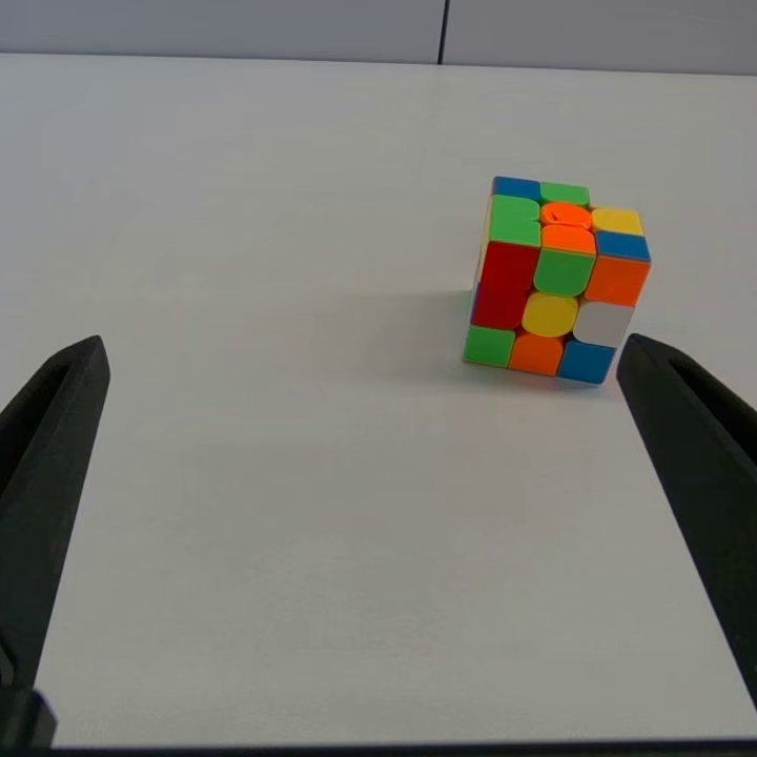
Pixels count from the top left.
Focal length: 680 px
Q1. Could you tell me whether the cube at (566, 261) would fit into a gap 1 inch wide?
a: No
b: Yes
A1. a

